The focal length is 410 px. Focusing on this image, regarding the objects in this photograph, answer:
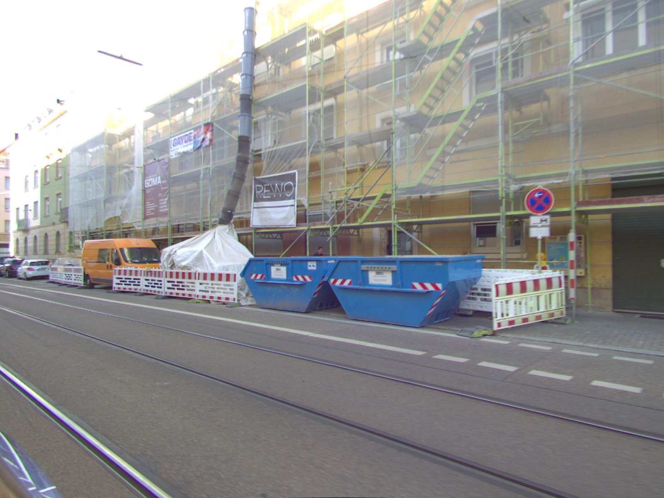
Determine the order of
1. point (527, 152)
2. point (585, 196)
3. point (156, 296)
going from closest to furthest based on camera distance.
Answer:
point (585, 196)
point (527, 152)
point (156, 296)

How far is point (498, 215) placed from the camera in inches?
404

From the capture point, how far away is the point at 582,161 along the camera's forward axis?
34.3 ft

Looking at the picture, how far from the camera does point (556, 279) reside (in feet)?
28.7

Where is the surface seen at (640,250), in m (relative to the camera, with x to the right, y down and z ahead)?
(7.37, 0.03, 9.71)

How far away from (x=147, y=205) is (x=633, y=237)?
2179cm

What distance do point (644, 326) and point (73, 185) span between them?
3490 cm

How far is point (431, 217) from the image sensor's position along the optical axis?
43.8 feet

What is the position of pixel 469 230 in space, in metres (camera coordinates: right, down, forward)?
(4.16, -0.54, 12.41)

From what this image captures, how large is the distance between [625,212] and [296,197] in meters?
9.81

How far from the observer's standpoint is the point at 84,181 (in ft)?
97.1

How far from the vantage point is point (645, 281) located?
9.64m

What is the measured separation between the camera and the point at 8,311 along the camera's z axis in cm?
1216

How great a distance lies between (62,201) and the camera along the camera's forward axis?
128 feet

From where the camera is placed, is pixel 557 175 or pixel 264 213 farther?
pixel 264 213

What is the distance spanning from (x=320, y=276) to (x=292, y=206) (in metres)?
4.73

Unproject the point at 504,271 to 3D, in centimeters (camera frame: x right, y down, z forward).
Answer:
(414, 53, 982)

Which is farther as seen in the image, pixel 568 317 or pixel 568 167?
pixel 568 167

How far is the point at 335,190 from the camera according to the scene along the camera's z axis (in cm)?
1350

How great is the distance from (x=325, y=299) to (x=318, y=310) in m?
0.37

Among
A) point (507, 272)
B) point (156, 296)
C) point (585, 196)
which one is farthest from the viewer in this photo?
point (156, 296)

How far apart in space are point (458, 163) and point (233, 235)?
8.67 metres

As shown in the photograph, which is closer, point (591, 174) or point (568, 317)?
point (568, 317)
